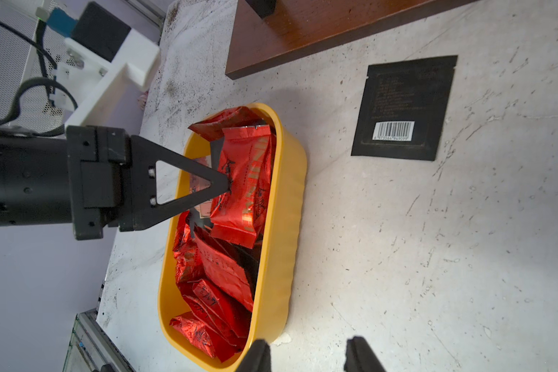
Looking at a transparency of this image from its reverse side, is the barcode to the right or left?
left
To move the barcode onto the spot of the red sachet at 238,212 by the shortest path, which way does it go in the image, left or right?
left
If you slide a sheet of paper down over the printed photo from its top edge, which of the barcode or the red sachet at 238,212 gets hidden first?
the barcode
